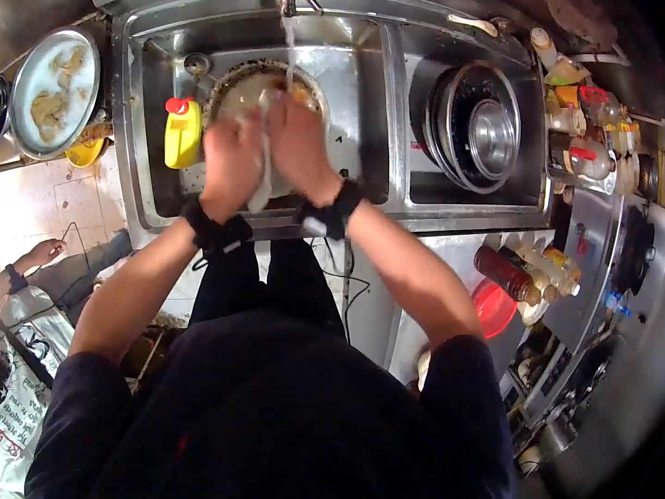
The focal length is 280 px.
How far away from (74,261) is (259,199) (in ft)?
2.576

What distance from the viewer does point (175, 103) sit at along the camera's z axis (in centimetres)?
40.0

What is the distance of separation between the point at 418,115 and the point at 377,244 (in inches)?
22.48

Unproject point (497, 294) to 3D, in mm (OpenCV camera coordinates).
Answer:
(510, 129, 748)

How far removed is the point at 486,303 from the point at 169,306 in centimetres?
148.3

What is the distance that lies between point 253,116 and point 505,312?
2.895 ft

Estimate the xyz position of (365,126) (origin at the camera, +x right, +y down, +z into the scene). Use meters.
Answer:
(0.098, -0.320, 0.698)

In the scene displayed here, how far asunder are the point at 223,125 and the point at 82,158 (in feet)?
3.534

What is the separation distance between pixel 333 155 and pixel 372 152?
0.103 meters

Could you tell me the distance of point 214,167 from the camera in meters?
0.274

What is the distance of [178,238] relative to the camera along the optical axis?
0.271 metres

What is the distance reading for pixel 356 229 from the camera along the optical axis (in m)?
0.310

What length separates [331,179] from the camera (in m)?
0.300

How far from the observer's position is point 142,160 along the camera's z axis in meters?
0.452

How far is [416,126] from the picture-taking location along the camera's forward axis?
0.724m

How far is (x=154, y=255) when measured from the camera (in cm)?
26.5

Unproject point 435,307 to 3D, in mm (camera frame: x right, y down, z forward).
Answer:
(123, 66, 313)

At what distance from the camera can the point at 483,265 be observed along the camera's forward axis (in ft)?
2.230
